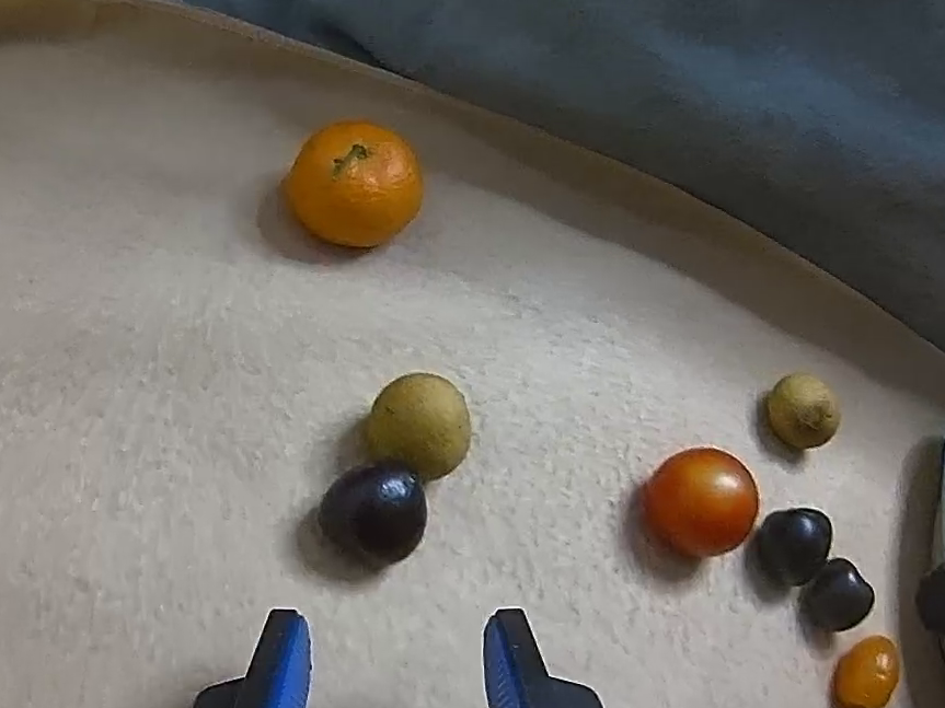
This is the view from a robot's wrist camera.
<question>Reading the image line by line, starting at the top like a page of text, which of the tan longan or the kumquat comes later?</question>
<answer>The kumquat.</answer>
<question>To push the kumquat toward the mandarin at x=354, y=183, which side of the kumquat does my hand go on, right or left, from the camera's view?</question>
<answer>Right.</answer>
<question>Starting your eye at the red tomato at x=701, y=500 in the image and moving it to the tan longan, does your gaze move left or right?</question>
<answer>Left.</answer>
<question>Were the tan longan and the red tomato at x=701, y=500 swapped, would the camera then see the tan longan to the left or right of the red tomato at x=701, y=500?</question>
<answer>Right.</answer>
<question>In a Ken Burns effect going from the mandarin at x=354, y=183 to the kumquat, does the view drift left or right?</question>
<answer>Right.</answer>
